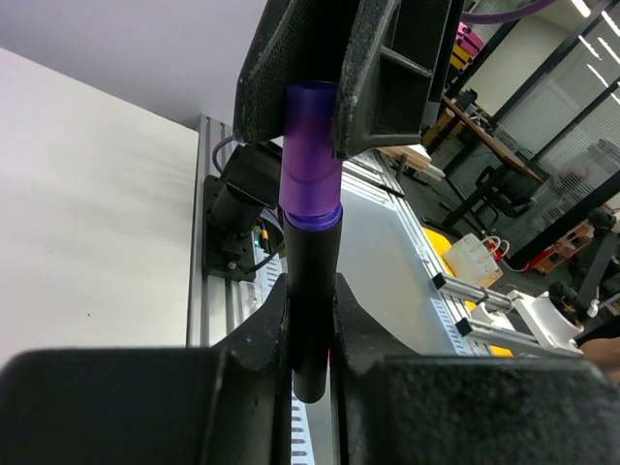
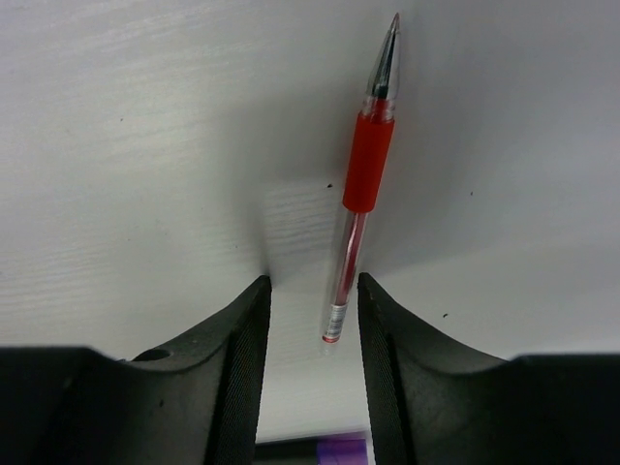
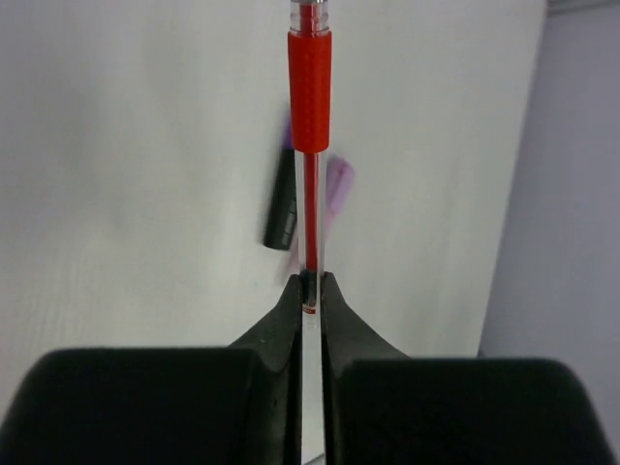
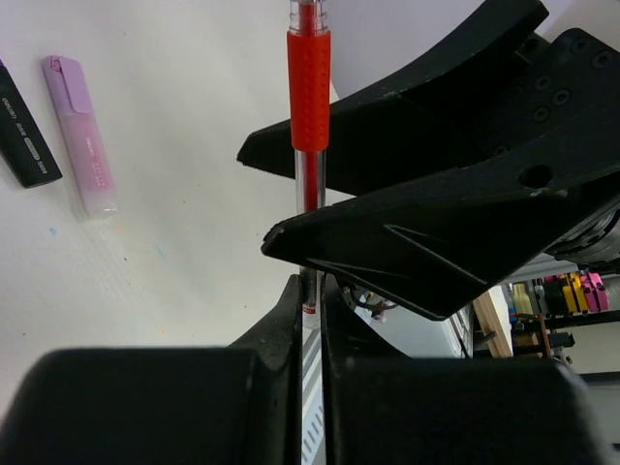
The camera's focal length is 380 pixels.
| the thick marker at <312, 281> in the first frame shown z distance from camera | 114 millimetres |
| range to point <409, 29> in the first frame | 128 millimetres |
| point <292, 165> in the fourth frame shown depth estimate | 148 millimetres |
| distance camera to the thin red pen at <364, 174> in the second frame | 114 millimetres |
